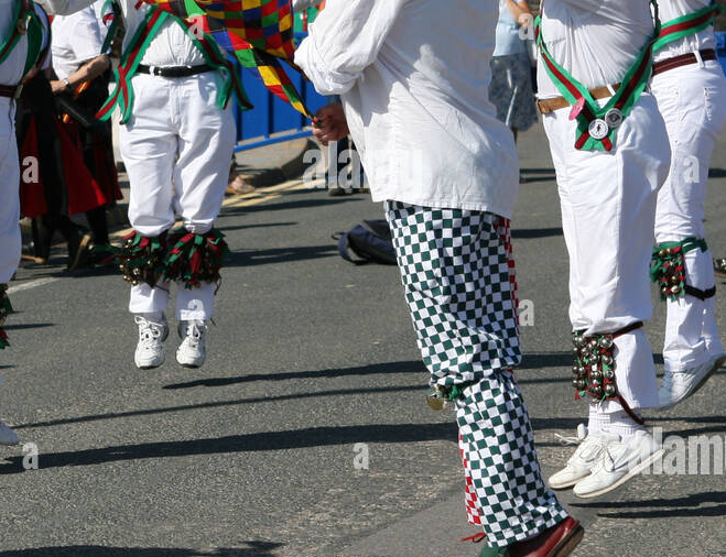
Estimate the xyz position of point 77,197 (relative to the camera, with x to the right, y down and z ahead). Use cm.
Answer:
(-177, -50, 1136)

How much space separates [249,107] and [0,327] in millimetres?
1821

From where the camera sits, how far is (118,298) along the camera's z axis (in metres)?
10.6

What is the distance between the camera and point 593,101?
6.13m

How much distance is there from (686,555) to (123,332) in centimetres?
444

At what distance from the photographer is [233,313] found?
10127 millimetres

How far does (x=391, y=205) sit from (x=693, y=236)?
2542mm

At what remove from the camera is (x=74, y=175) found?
11.4 m

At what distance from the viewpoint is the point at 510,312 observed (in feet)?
16.8

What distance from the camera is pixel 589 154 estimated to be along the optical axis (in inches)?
243

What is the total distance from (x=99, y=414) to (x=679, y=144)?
2.65 meters

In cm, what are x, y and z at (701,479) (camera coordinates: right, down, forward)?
(123, 73, 669)

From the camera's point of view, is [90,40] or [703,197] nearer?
[703,197]

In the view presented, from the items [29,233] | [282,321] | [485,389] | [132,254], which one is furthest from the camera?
[29,233]

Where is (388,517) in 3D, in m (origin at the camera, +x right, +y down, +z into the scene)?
(0.09, 0.80, 6.18)

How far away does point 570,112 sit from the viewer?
6.21m

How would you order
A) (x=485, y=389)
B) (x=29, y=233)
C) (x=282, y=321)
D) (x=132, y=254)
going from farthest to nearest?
(x=29, y=233) → (x=282, y=321) → (x=132, y=254) → (x=485, y=389)

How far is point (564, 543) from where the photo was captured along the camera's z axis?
16.3ft

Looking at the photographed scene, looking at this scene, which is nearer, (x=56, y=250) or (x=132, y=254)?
(x=132, y=254)

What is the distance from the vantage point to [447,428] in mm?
7420

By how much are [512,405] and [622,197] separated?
1.44 m

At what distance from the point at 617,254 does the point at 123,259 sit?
2822mm
